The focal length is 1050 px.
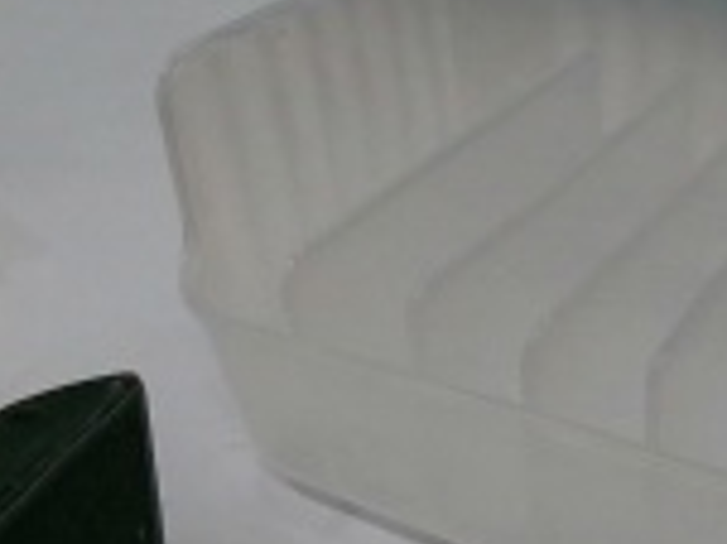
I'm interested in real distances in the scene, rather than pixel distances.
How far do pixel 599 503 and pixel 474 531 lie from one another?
0.129 ft

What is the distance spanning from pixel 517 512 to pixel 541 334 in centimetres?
3.7

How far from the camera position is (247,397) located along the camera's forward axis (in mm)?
229

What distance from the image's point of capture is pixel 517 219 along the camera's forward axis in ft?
0.69

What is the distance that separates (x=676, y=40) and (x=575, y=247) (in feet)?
0.25

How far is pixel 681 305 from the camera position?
218mm

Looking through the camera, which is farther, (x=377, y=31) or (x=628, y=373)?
(x=377, y=31)

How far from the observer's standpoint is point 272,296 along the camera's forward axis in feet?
0.82

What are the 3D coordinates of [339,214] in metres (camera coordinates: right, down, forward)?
(-0.005, -0.014, 0.266)

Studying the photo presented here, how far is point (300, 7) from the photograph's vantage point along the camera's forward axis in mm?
244

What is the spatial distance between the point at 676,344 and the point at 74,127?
331 millimetres

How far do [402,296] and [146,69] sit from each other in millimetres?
298

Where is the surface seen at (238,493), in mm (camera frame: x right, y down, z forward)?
(-29, 53, 254)

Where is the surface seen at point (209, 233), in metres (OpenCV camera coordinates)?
(-0.032, -0.008, 0.234)

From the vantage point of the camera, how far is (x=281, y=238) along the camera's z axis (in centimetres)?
25.1

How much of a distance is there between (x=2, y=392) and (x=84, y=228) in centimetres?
8.7

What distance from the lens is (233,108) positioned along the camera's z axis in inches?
9.17

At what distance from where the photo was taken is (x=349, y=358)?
193mm

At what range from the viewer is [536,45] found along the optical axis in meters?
0.29
